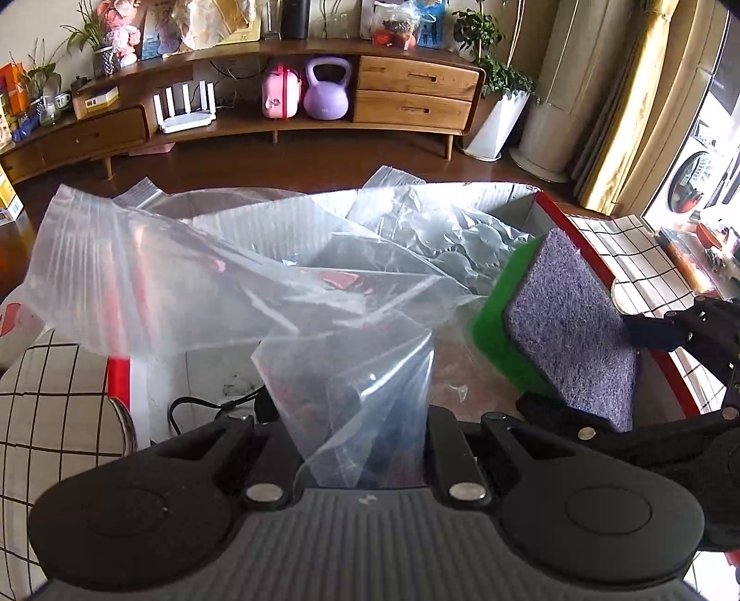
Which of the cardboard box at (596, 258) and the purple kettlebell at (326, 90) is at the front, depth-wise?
The cardboard box.
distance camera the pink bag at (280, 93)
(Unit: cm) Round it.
Looks like 110 centimeters.
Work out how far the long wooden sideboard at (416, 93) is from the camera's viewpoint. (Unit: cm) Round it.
The depth is 118 centimeters.
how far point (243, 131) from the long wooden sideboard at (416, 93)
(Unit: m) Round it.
I get 0.71 meters.
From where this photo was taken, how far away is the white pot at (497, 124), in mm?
Roughly 1337 millimeters from the viewpoint.
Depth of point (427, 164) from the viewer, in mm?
That's 1413 millimeters.
